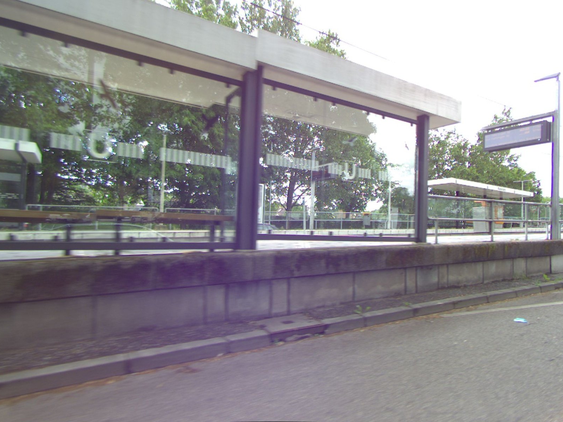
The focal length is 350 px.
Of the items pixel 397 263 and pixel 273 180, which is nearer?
pixel 397 263

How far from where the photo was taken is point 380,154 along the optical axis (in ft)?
168

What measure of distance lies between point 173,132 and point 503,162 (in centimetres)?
4319

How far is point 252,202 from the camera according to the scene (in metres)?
4.65

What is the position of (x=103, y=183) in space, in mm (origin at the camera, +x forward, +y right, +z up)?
(28460, -14762, 2233)

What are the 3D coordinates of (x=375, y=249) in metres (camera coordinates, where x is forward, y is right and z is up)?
(5.53, 1.49, -0.58)

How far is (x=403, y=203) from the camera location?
52.5 metres

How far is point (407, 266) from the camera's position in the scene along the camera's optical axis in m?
6.05

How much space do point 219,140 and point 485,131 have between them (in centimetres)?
1628

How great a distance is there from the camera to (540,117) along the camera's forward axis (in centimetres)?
919

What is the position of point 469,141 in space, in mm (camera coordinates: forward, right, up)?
(46229, 24832, 8885)

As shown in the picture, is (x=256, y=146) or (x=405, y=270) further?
(x=405, y=270)

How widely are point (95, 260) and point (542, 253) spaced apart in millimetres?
10005

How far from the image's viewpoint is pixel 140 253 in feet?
13.4

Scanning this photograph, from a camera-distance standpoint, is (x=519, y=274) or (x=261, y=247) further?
(x=519, y=274)

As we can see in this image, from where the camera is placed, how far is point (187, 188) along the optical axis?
2755 cm

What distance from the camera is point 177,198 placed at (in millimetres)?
28789

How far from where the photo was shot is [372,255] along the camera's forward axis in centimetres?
550

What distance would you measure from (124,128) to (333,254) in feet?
66.1

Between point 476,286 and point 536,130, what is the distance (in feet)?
17.8

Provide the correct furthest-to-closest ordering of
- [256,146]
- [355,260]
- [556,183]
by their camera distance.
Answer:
[556,183] > [355,260] > [256,146]

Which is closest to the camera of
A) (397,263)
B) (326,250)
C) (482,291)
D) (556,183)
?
(326,250)

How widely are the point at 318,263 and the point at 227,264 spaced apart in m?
1.38
